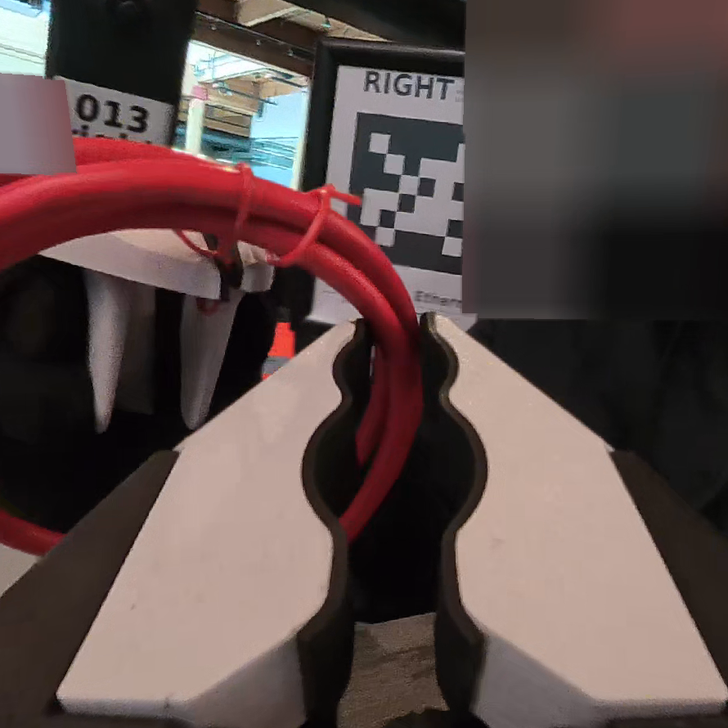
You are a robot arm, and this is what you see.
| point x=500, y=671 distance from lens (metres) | 0.07 |
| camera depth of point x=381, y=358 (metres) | 0.14 |
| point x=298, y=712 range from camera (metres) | 0.07 |
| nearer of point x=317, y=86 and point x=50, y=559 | point x=50, y=559 |
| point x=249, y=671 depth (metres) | 0.07 |
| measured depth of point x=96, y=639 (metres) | 0.07 |
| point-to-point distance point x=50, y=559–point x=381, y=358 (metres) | 0.08 |
